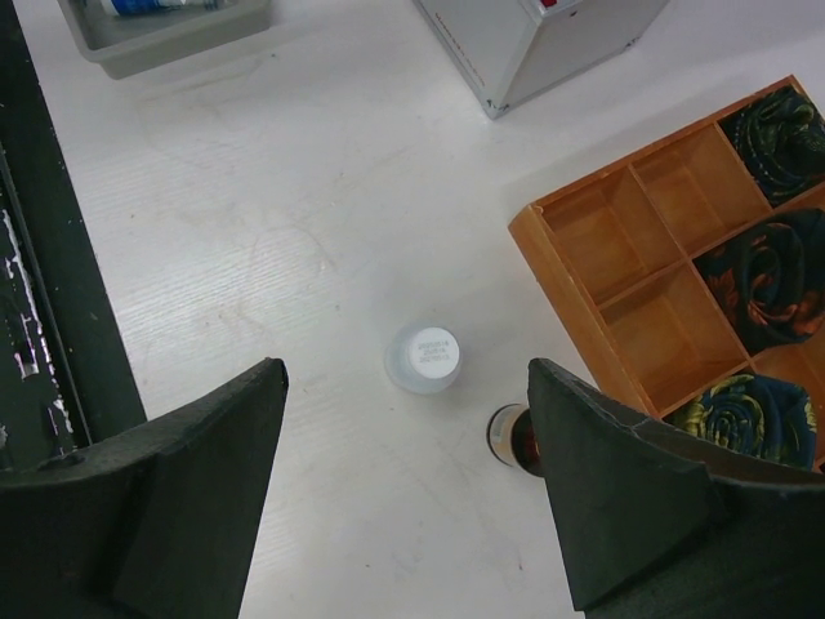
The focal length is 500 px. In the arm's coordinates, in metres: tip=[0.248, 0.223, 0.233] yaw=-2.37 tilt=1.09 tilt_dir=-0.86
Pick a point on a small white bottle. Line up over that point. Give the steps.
Small white bottle: at (422, 360)
Spot straight below the gripper: (370, 394)
Error right in the picture ≈ 0.024 m
Error up in the picture ≈ 0.016 m
Picture right, in the arm's axes = (cos(yaw), sin(yaw)) = (cos(-2.37), sin(-2.37)) = (-0.717, -0.697)
Picture up, in the arm's axes = (-sin(yaw), cos(yaw)) = (0.697, -0.717)
Move = error right * picture right + error up * picture up = 0.024 * (-0.717, -0.697) + 0.016 * (0.697, -0.717) = (-0.006, -0.028) m
Target = tip + move = (0.248, 0.223) + (-0.006, -0.028) = (0.242, 0.195) m
Distance to move = sqrt((-0.006)^2 + (-0.028)^2) = 0.029 m
Lined up already (within 0.02 m)? 0.029 >= 0.02, so no
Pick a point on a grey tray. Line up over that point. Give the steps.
Grey tray: at (126, 45)
Spot straight below the gripper: (370, 394)
Error right in the picture ≈ -0.182 m
Error up in the picture ≈ 0.245 m
Picture right, in the arm's axes = (cos(yaw), sin(yaw)) = (cos(-2.37), sin(-2.37)) = (-0.717, -0.697)
Picture up, in the arm's axes = (-sin(yaw), cos(yaw)) = (0.697, -0.717)
Move = error right * picture right + error up * picture up = -0.182 * (-0.717, -0.697) + 0.245 * (0.697, -0.717) = (0.301, -0.049) m
Target = tip + move = (0.248, 0.223) + (0.301, -0.049) = (0.549, 0.174) m
Distance to move = sqrt(0.301^2 + (-0.049)^2) = 0.305 m
Lined up already (within 0.02 m)? 0.305 >= 0.02, so no
